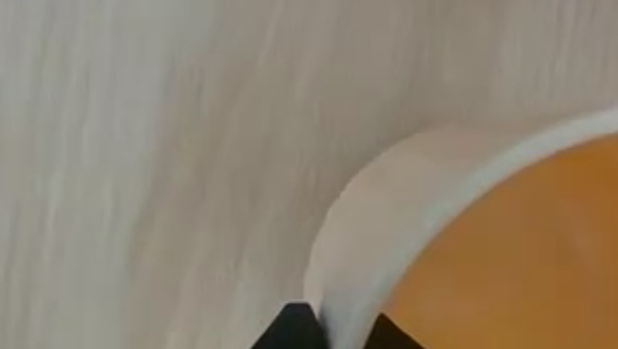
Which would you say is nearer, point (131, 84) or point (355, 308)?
point (355, 308)

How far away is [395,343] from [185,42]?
0.116 meters

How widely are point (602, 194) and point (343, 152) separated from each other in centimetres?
6.4

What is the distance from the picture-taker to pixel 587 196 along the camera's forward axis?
0.497 ft

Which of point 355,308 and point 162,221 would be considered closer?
point 355,308

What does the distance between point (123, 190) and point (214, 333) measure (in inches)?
1.87

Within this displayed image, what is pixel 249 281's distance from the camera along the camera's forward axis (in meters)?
0.185

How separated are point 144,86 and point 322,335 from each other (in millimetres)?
110

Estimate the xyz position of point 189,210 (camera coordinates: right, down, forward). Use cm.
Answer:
(-3.3, 1.0, 18.2)

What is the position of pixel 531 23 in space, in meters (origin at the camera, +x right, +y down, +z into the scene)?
(0.057, -0.038, 0.179)

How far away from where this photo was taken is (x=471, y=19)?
0.586ft

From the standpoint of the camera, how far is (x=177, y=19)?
0.579 feet

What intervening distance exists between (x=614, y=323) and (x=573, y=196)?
1.20 inches

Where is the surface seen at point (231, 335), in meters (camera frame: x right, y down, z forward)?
(-0.022, 0.045, 0.186)

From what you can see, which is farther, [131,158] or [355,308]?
[131,158]

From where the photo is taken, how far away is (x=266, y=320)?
7.34 inches

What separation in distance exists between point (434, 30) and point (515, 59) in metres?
0.022

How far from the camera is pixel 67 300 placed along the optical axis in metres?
0.183

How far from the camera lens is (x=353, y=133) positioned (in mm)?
181

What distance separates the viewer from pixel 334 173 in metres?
0.182

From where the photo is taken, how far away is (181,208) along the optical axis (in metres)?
0.182
